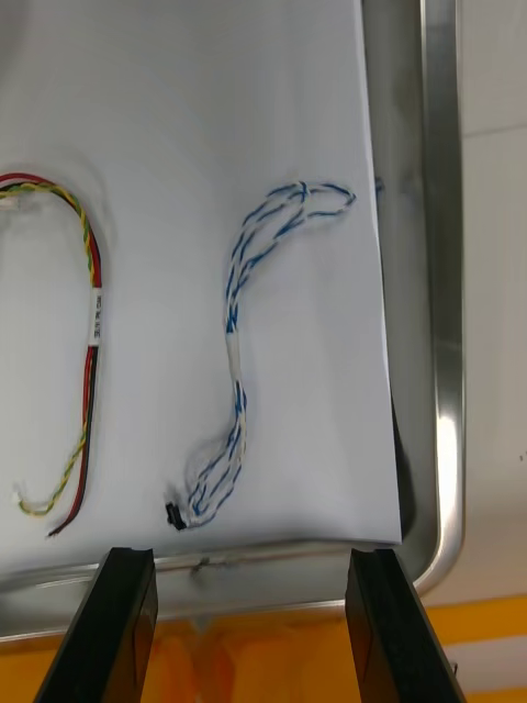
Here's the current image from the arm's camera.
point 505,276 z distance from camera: 6.8 inches
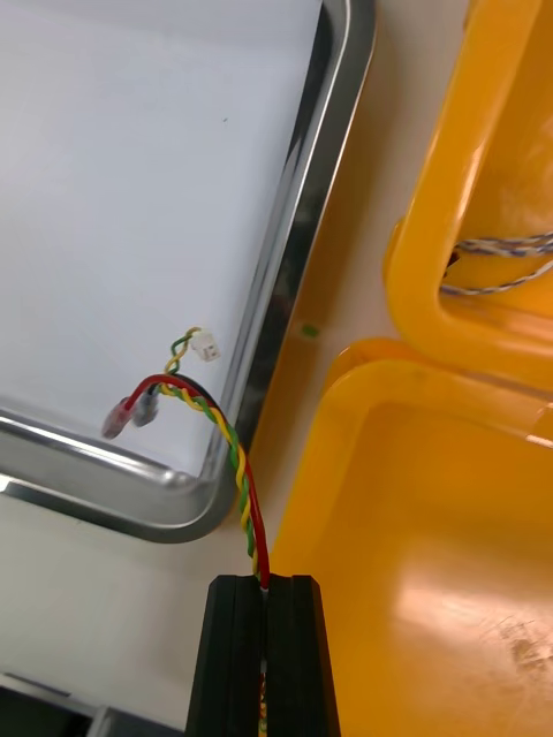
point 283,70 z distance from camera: 7.1 inches
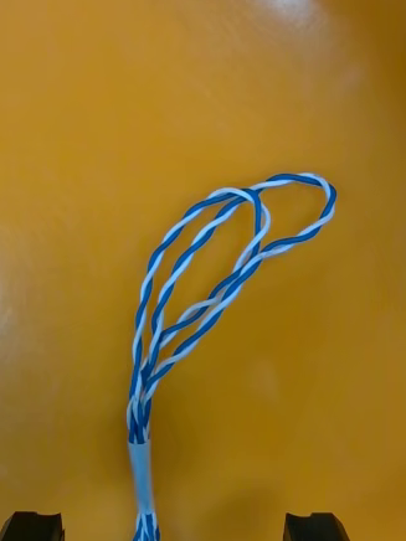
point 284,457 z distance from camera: 4.8 inches
